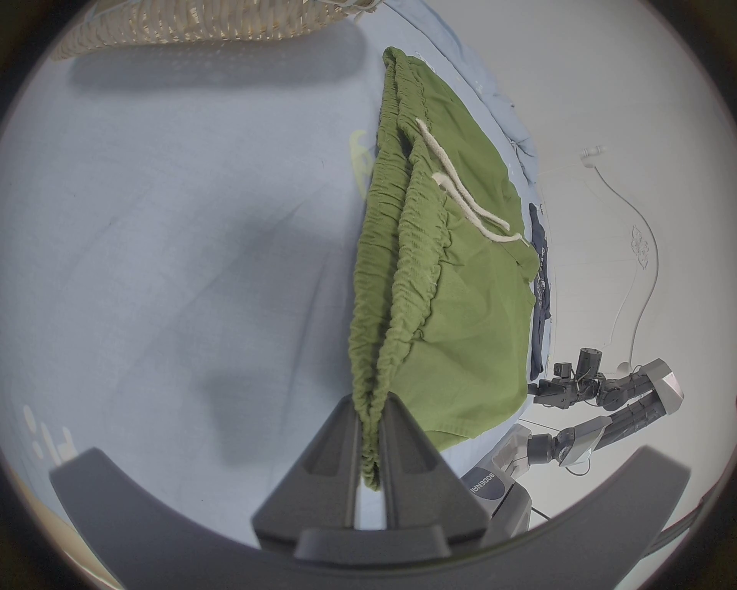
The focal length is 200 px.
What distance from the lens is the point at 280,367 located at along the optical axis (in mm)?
81

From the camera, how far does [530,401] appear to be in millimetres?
524

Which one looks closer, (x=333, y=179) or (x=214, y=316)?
(x=214, y=316)

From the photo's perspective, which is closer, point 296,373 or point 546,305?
point 296,373

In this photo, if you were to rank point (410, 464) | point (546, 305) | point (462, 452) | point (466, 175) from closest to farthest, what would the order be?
point (410, 464) → point (466, 175) → point (462, 452) → point (546, 305)

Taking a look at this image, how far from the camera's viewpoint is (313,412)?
0.088 m

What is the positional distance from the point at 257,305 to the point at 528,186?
1125mm

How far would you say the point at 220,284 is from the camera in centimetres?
6.8

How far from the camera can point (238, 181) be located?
0.234 feet

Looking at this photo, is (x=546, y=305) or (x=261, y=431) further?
(x=546, y=305)

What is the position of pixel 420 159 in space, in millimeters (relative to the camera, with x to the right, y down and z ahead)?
(32, -84, 108)

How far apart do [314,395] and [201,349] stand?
0.182ft

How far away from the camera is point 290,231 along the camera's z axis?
87 mm

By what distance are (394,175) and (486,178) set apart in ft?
0.450

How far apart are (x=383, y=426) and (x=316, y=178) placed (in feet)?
0.395

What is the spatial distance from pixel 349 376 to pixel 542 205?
4.876ft

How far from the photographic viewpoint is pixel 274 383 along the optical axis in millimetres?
79

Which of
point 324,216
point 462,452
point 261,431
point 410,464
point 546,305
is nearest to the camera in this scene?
point 410,464

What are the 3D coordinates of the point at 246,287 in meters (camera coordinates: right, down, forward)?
(-0.051, -0.003, 0.075)

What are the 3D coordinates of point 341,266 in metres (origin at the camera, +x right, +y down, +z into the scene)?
(-0.015, -0.015, 0.103)

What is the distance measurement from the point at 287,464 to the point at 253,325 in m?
0.073

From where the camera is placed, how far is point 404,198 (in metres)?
0.110

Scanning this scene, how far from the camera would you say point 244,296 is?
7.4cm
